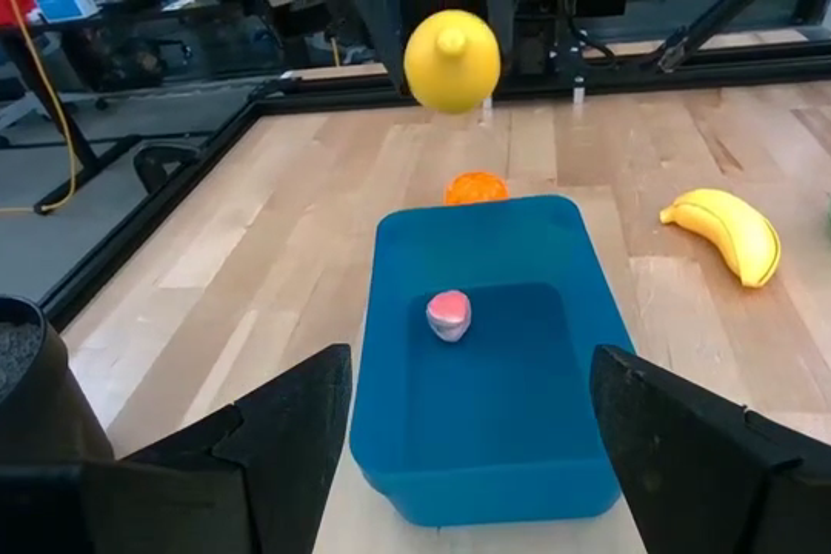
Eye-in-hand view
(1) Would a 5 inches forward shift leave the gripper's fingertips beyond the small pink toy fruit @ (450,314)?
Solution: no
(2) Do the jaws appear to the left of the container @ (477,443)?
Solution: yes
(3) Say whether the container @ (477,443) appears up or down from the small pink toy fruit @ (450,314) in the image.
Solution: down
